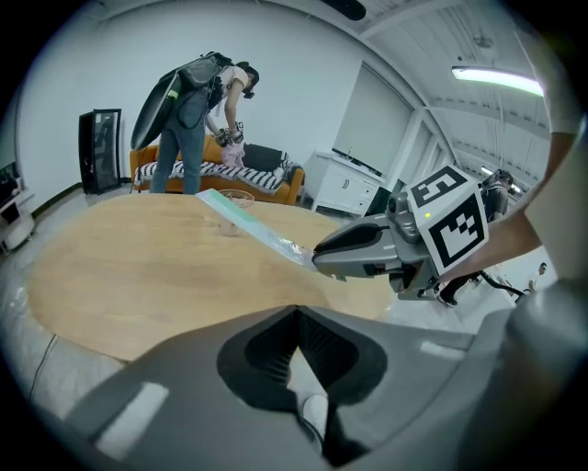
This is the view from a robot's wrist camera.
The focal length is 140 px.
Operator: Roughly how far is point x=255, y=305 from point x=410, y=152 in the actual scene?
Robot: Straight line: 3.76 m.
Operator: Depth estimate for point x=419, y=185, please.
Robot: 0.11 m, roughly.
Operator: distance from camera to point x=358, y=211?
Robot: Point x=358, y=211 sits about 1.99 m away.
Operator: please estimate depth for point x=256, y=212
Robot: About 0.44 m.
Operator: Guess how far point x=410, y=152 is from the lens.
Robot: I'd estimate 2.21 m.
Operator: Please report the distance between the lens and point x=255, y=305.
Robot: Roughly 0.19 m from the viewpoint.
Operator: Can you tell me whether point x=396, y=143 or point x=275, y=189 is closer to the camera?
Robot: Should be point x=275, y=189.
